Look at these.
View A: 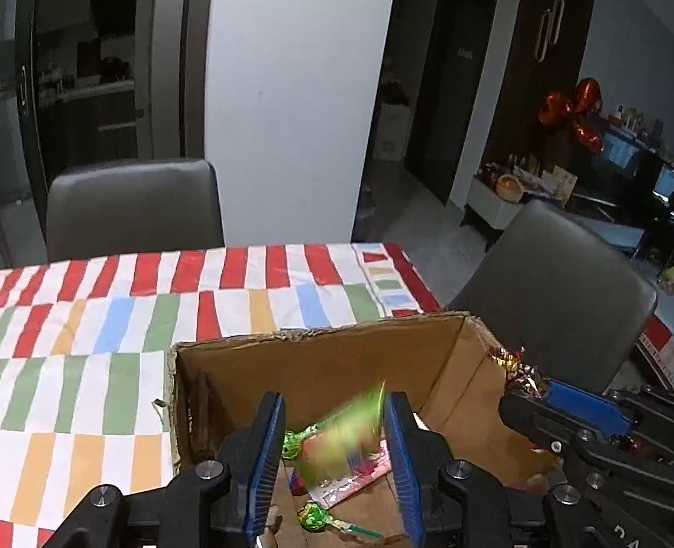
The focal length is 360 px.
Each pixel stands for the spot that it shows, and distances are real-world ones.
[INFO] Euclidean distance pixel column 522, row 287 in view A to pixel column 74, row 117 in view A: 350cm
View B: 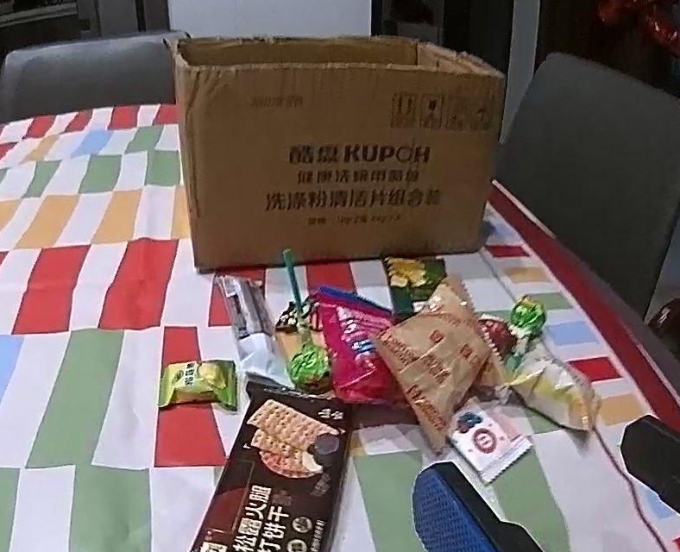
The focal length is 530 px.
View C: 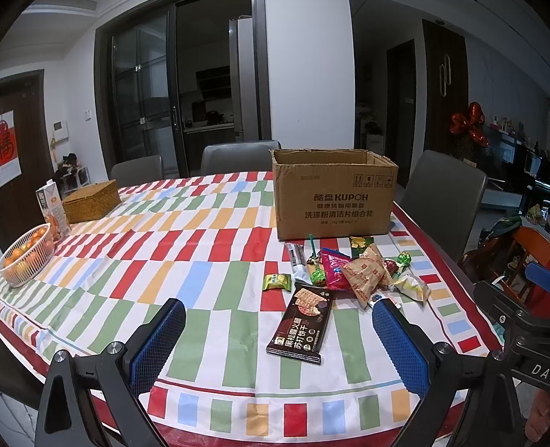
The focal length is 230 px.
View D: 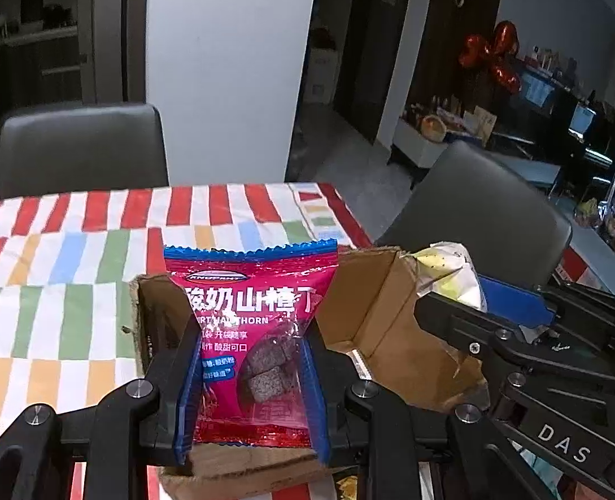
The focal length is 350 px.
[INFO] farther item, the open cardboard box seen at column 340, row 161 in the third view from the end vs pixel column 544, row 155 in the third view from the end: pixel column 544, row 155 in the third view from the end
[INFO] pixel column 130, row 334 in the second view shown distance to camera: 31cm
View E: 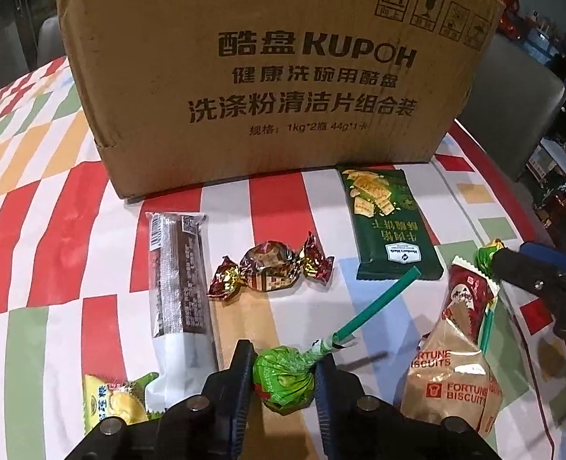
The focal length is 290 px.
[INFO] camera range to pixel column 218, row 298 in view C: 31cm
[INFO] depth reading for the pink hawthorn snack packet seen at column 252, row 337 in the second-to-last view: 10cm
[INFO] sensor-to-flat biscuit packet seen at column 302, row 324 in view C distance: 25cm
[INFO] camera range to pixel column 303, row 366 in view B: 28cm
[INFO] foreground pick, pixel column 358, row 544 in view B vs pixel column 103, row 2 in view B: pixel column 358, row 544 in view B
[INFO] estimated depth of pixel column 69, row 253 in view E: 14cm
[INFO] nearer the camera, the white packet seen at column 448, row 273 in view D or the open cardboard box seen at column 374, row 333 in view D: the white packet
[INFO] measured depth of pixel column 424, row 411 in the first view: 35cm
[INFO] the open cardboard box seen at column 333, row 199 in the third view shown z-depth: 39cm
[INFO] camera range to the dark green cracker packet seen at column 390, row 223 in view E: 16cm
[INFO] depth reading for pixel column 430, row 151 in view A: 305cm
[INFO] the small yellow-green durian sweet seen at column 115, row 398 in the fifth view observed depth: 9cm
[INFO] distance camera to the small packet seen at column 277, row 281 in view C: 32cm
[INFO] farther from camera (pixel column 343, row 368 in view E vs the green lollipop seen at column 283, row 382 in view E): pixel column 343, row 368 in view E
